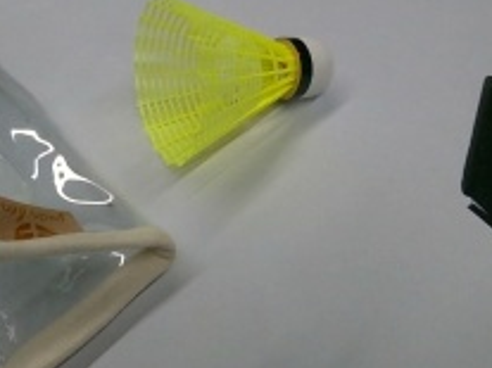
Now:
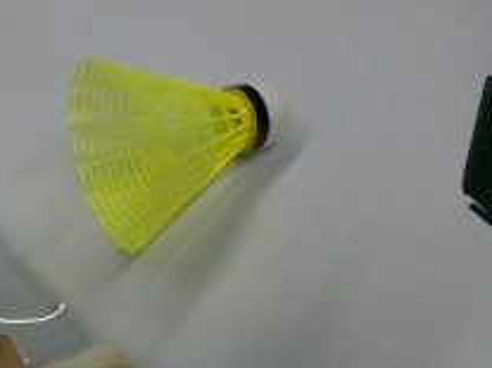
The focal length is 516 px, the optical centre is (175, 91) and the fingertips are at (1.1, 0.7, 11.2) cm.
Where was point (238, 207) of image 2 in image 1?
[278, 145]
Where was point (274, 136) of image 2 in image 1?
[316, 87]
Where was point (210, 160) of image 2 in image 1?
[256, 95]
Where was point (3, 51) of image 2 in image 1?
[82, 9]
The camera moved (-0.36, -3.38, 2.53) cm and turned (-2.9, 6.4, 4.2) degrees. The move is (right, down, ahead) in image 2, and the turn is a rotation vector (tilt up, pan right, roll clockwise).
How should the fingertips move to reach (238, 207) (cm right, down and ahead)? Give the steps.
Same point in image 1: (278, 145)
Lens distortion: small
Corrected for the turn = (278, 145) rotated by (2.9, -6.4, -4.2) degrees = (222, 113)
Disparity in y = 113 - 207 = -94 px
Pixels from centre = 113 - 91 = 22 px
Depth = (focal length * move down - pixels from centre * move ahead) / disparity = (516 * (-3.38) - 22 * 2.53) / (-94) = (-1744.08 - 55.66) / (-94) = -1799.74 / (-94) = 19.1 cm
Right of the camera = (x - centre x) * depth / focal length = (238 - 175) * 19.1 / 516 = 2.3 cm
Down from the camera = (y - centre y) * depth / focal length = (207 - 91) * 19.1 / 516 = 4.3 cm
Offset = (right, down, depth) - fingertips = (2.3, 4.3, 19.1) - (1.1, 0.7, 11.2) = (1.2, 3.6, 7.9) cm
Between the fingers? no
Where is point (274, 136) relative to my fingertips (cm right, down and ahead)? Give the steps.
Same point in image 1: (316, 87)
Lens distortion: small
Corrected for the turn = (316, 87) rotated by (2.9, -6.4, -4.2) degrees = (254, 53)
Disparity in y = 53 - 136 = -83 px
Pixels from centre = 53 - 91 = -38 px
Depth = (focal length * move down - pixels from centre * move ahead) / disparity = (516 * (-3.38) - (-38) * 2.53) / (-83) = (-1744.08 - (-96.14)) / (-83) = -1647.94 / (-83) = 19.9 cm
Right of the camera = (x - centre x) * depth / focal length = (274 - 175) * 19.9 / 516 = 3.8 cm
Down from the camera = (y - centre y) * depth / focal length = (136 - 91) * 19.9 / 516 = 1.7 cm
Offset = (right, down, depth) - fingertips = (3.8, 1.7, 19.9) - (1.1, 0.7, 11.2) = (2.7, 1.0, 8.7) cm
Between the fingers? no
